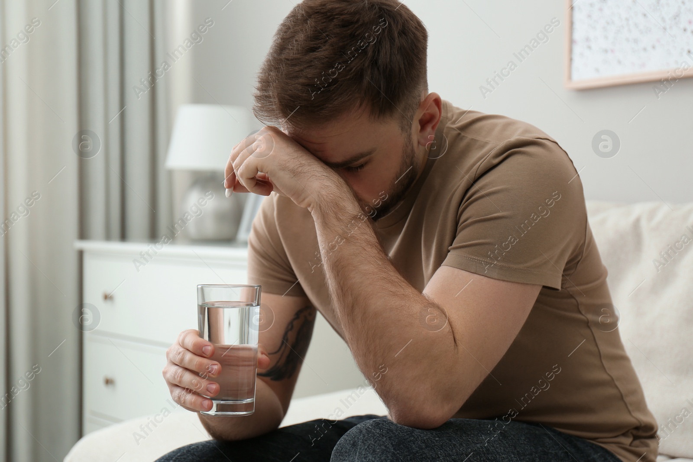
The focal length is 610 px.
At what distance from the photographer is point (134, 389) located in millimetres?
1982

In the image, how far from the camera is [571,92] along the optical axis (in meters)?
1.52

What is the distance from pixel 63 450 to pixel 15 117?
1.20 meters

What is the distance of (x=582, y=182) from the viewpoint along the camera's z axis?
5.01ft

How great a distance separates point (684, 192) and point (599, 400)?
2.25 ft

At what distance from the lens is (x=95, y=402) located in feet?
7.04

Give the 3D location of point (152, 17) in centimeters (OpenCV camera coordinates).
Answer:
(-81, -89, 252)

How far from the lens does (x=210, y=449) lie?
2.95 ft

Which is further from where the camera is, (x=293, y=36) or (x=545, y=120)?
(x=545, y=120)

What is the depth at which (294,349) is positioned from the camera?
1096 millimetres

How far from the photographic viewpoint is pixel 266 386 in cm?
103

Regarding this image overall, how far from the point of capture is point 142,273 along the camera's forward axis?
197 centimetres

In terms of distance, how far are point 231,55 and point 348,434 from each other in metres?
2.03

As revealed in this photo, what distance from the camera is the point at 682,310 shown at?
3.53 feet

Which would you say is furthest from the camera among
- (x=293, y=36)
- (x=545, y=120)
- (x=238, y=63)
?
(x=238, y=63)

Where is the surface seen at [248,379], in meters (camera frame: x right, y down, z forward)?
(-0.12, 0.19, 0.76)

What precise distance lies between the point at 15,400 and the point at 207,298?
1712 mm

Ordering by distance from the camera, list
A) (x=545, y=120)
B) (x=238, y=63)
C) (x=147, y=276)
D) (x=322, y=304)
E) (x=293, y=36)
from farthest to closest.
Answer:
1. (x=238, y=63)
2. (x=147, y=276)
3. (x=545, y=120)
4. (x=322, y=304)
5. (x=293, y=36)

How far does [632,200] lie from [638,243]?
28 cm

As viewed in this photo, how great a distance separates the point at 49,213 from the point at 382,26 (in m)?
1.73

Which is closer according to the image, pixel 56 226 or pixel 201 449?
pixel 201 449

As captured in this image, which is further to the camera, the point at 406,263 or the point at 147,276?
the point at 147,276

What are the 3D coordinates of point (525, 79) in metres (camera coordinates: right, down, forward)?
(0.47, -0.40, 1.59)
